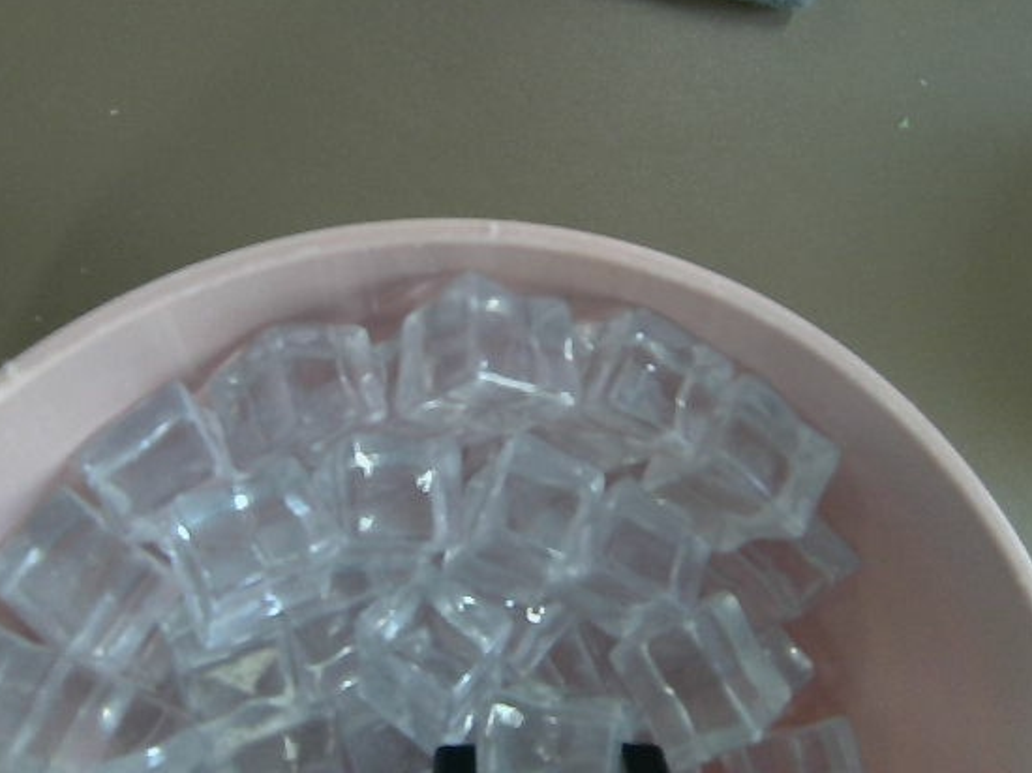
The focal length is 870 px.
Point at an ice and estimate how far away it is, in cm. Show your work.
Location: (81, 586)
Edges: (17, 532), (147, 639)
Span in pixels = sqrt((147 - 17)^2 + (639 - 532)^2) = 168 px
True span: about 2.9 cm
Depth = focal length * true span / span in pixels = 870 * 2.9 / 168 = 15.0 cm
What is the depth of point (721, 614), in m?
0.163
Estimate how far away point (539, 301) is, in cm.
14.4
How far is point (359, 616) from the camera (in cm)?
15.9
